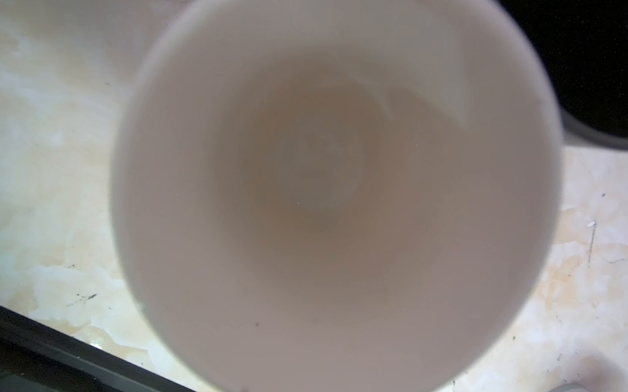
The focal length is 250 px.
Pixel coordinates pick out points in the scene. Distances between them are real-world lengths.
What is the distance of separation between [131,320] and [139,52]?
0.447 ft

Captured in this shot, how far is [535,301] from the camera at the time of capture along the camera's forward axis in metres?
0.177

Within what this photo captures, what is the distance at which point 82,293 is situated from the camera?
0.145 meters

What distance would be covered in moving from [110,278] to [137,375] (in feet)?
0.192

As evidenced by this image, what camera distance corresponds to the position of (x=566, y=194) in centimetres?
16.5

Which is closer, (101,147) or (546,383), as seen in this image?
(101,147)

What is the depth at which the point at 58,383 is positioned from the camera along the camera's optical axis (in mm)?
151

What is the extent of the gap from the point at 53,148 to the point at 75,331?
0.309ft

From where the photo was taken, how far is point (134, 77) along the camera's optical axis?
0.423 feet

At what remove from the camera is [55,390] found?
0.152 metres

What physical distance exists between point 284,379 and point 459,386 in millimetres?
207

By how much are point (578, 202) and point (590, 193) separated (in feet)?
0.036

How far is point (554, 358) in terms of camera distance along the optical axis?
0.620 feet

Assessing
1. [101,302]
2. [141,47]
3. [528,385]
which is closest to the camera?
[141,47]

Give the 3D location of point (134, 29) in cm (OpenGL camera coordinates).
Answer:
(-8.7, 7.6, -12.5)

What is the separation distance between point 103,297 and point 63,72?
0.110m

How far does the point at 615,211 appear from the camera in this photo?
0.171 m

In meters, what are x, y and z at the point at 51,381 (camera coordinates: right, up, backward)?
(-0.146, -0.097, -0.151)

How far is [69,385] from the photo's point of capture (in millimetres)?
152

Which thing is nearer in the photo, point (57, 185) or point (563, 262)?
point (57, 185)

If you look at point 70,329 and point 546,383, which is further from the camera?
point 546,383

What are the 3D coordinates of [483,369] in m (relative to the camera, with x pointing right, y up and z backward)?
(0.129, -0.124, -0.183)

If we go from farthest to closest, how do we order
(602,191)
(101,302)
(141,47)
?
(602,191), (101,302), (141,47)
